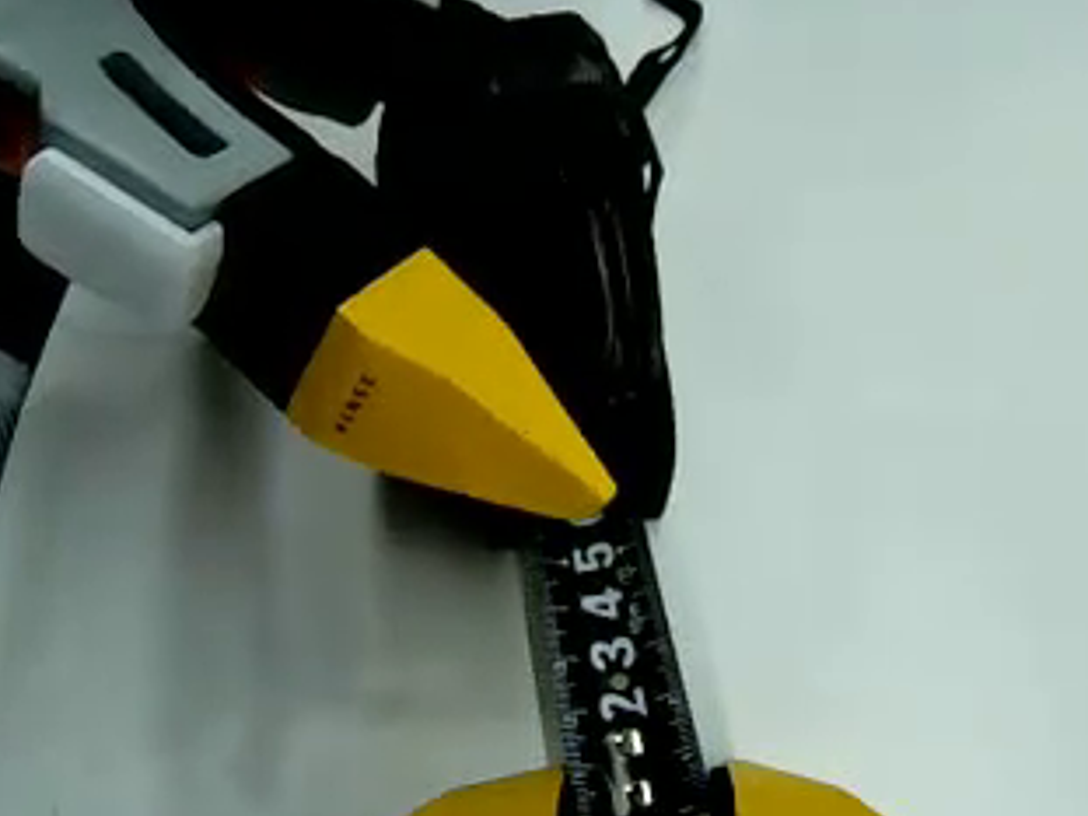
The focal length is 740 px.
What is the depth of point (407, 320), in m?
0.097
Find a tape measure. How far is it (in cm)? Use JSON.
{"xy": [610, 681], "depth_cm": 11.6}
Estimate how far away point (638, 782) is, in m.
0.106
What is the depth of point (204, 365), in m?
0.204
